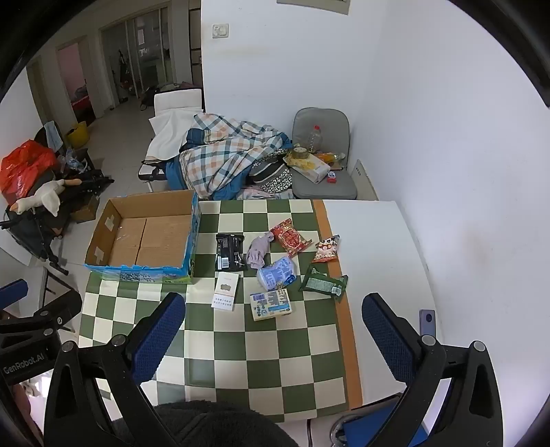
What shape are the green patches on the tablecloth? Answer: Square
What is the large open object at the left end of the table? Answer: It is an open cardboard box with blue on its outside.
Say the depth of the spot at pixel <183, 398>. Answer: 15.0 in.
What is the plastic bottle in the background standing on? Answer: A grey chair
